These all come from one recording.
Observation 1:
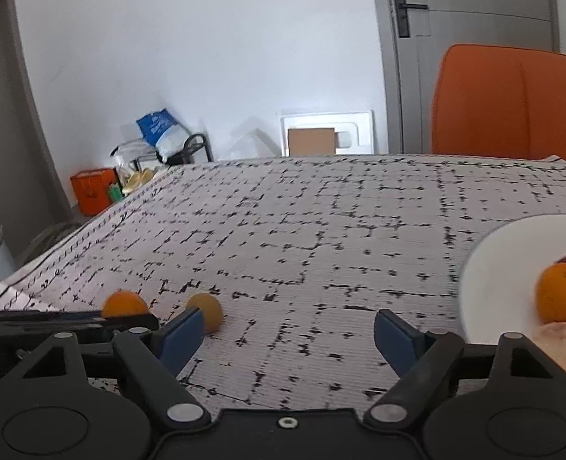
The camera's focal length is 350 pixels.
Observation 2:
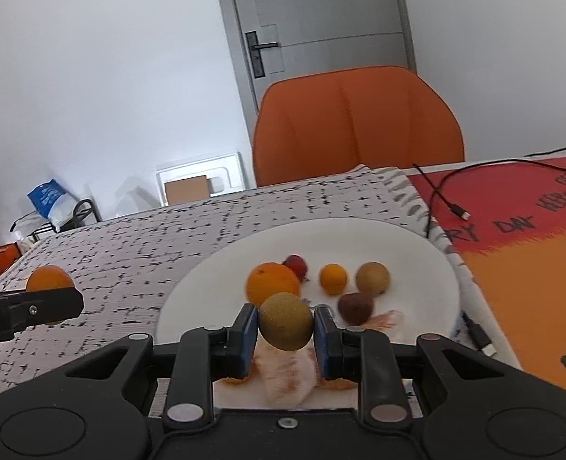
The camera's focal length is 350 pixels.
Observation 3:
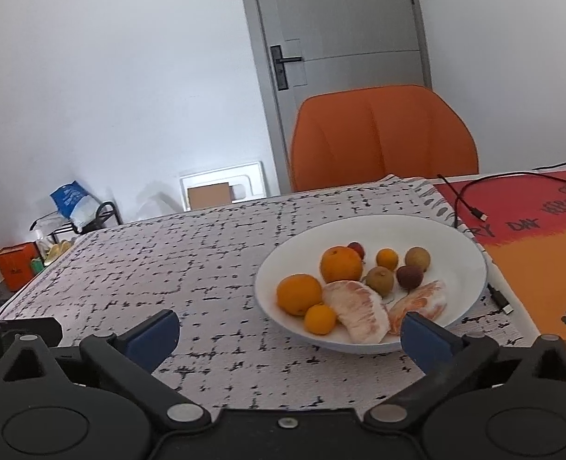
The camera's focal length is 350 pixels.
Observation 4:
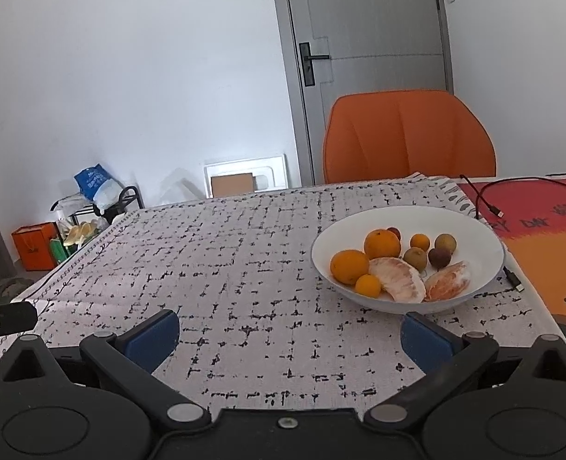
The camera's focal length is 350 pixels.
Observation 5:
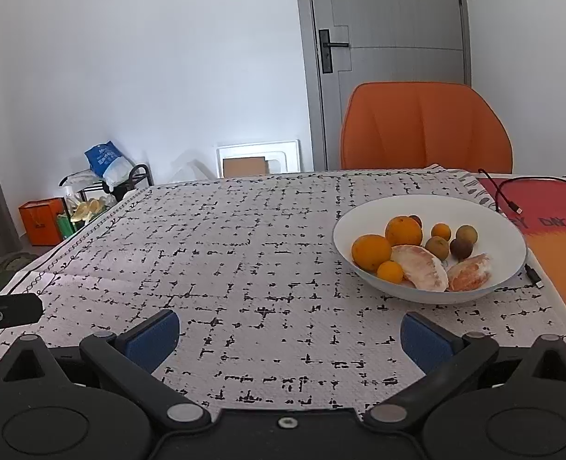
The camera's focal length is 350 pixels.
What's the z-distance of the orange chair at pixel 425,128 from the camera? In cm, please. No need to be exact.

Roughly 85 centimetres.

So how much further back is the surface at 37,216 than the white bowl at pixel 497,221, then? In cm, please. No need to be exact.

Roughly 177 centimetres.

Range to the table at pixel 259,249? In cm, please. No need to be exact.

Roughly 42 centimetres.

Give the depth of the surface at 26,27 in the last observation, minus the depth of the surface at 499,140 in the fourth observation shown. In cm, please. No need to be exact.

44 centimetres.

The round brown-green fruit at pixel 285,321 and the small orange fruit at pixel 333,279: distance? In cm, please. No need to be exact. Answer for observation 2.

Roughly 14 centimetres.

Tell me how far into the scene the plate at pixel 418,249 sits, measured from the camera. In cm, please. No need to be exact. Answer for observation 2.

Roughly 24 centimetres.

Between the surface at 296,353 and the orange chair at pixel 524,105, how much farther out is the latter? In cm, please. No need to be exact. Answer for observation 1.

Roughly 36 centimetres.

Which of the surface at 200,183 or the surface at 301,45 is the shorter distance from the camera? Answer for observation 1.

The surface at 200,183.

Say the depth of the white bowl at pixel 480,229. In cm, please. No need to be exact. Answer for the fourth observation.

Roughly 35 centimetres.

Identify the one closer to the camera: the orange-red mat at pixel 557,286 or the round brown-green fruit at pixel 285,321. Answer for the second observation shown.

The round brown-green fruit.

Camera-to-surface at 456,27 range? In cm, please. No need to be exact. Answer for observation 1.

Roughly 120 centimetres.

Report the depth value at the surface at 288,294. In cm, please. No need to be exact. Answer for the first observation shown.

Roughly 25 centimetres.

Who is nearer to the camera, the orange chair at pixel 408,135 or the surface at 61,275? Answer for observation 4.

The surface at 61,275.

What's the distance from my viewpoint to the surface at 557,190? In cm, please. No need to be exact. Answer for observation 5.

Roughly 49 centimetres.

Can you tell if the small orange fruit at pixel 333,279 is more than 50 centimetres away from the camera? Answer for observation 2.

No.

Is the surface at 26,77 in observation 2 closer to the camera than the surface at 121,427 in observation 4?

No.

